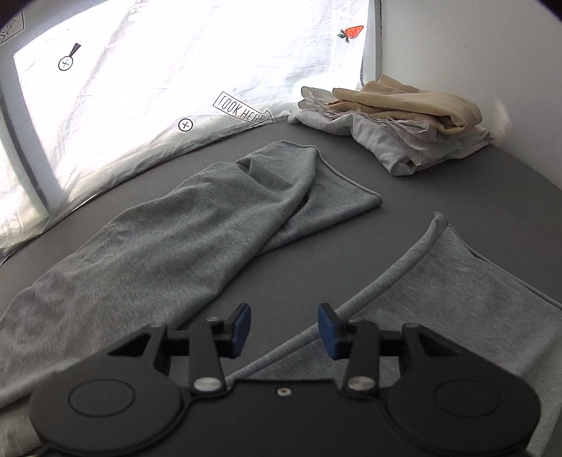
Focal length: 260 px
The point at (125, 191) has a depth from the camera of 395 mm.
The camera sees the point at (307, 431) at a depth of 42 mm.
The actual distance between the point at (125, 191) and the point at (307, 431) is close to 476 mm.
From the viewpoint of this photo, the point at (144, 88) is 359 mm away.
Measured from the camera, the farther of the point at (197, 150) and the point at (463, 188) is the point at (197, 150).
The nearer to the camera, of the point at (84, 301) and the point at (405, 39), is the point at (84, 301).
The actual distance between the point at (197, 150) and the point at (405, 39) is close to 578 mm.
